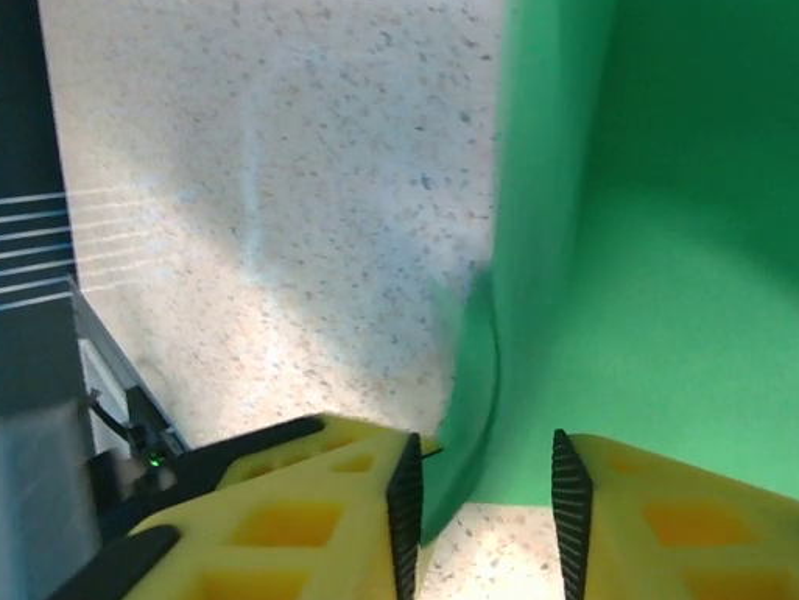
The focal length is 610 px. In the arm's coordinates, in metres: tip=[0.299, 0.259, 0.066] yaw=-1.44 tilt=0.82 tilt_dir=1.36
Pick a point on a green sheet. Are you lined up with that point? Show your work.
Green sheet: pixel (734, 248)
Going straight down, the gripper lands at: (676, 352)
Offset right in the picture ≈ 0.011 m
Offset up in the picture ≈ 0.026 m
Picture right, in the arm's axes = (cos(yaw), sin(yaw)) = (cos(-1.44), sin(-1.44)) = (0.130, -0.991)
Picture up, in the arm's axes = (-sin(yaw), cos(yaw)) = (0.991, 0.130)
Move = offset right * picture right + offset up * picture up = 0.011 * (0.130, -0.991) + 0.026 * (0.991, 0.130) = (0.027, -0.008) m
Goal = tip + move = (0.299, 0.259) + (0.027, -0.008) = (0.326, 0.251) m
Length of the move = sqrt(0.027^2 + (-0.008)^2) = 0.028 m
Lined up (within 0.02 m)? 0.028 >= 0.02, so no
